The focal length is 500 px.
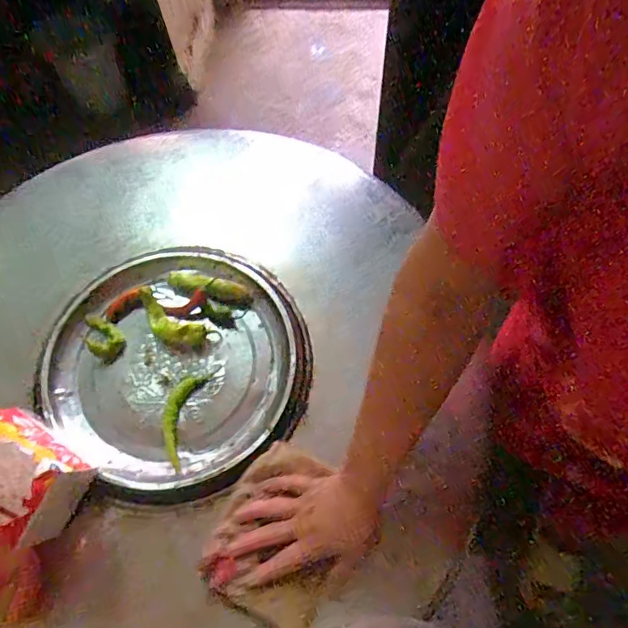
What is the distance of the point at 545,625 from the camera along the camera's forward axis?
1.267 feet

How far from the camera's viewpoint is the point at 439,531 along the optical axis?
1.495ft

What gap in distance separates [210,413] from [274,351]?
10.6 centimetres

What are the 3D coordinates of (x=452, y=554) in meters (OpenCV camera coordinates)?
(0.124, 0.215, 0.444)

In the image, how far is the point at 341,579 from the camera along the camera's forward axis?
0.475 meters

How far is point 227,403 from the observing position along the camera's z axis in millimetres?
593

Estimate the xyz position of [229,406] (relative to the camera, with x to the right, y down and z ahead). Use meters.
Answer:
(-0.100, 0.110, 0.591)

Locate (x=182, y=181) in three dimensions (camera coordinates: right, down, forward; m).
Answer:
(-0.200, -0.201, 0.758)

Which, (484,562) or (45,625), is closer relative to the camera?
(484,562)

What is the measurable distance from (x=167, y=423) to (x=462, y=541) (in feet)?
1.117

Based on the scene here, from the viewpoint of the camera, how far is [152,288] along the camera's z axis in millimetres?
649

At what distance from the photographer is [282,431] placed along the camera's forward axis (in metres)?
0.567

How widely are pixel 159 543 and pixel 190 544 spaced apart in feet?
0.105

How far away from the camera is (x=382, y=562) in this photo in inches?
18.45

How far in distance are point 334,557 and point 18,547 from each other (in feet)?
1.001

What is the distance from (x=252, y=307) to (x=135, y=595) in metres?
0.337

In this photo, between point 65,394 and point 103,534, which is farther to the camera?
point 65,394

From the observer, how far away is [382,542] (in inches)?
18.69

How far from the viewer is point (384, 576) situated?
0.464m

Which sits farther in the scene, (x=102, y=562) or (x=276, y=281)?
(x=276, y=281)

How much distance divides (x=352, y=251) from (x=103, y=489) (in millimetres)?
423

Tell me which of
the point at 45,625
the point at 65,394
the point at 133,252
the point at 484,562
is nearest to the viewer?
the point at 484,562

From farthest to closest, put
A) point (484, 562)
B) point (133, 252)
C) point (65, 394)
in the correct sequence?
point (133, 252)
point (65, 394)
point (484, 562)
